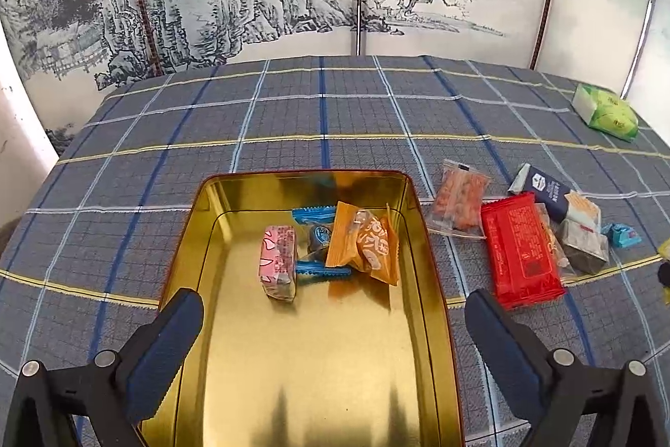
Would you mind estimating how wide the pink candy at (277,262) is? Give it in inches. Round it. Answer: 1 inch
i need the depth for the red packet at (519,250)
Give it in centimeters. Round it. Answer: 23 centimeters
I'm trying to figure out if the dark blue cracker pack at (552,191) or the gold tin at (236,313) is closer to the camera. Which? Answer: the gold tin
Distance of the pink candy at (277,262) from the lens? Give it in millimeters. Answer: 215 millimeters
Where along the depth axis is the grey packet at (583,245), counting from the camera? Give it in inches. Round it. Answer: 9 inches
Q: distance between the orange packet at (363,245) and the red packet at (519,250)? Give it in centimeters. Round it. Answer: 14 centimeters
